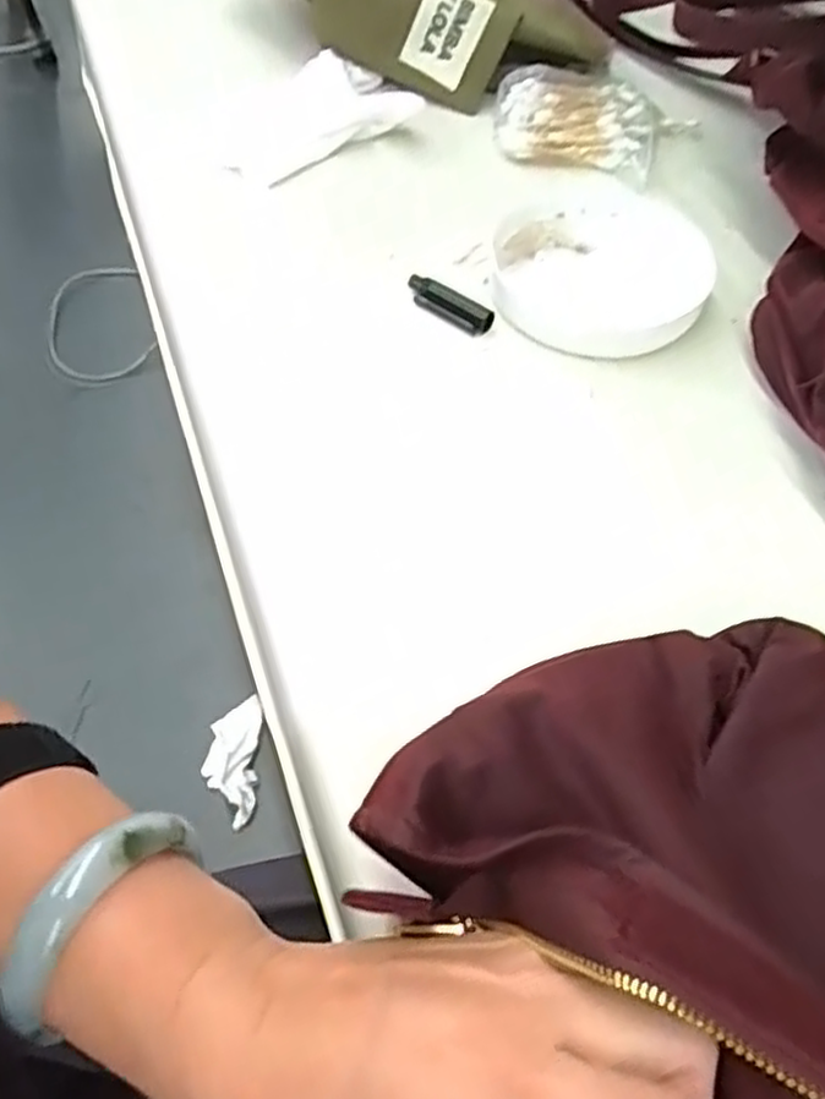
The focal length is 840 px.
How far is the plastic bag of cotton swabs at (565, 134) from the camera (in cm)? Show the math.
Edges: (494, 105), (654, 139)
Real size ≈ 9.9 cm
Size in the image = sqrt((654 - 494)^2 + (139 - 105)^2) = 164 px
Depth = focal length * real size / size in the image = 840 * 9.9 / 164 = 50.7 cm
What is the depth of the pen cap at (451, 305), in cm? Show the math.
Edges: (408, 283), (491, 328)
Real size ≈ 4.8 cm
Size in the image = sqrt((491 - 408)^2 + (328 - 283)^2) = 94 px
Depth = focal length * real size / size in the image = 840 * 4.8 / 94 = 42.9 cm
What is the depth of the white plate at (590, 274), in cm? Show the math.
Edges: (492, 271), (717, 271)
Real size ≈ 11.9 cm
Size in the image = 717 - 492 = 225 px
Depth = focal length * real size / size in the image = 840 * 11.9 / 225 = 44.4 cm
